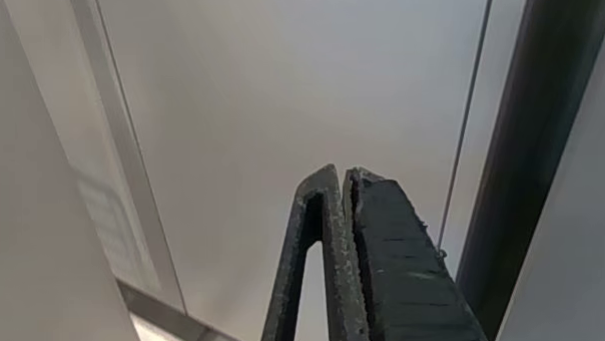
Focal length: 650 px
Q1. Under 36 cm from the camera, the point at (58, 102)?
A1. Nope

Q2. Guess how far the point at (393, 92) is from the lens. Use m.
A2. 0.441 m

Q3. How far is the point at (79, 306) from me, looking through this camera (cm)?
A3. 68.3 cm

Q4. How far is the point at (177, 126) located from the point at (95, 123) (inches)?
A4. 4.8 in

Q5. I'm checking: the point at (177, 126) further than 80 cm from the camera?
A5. Nope

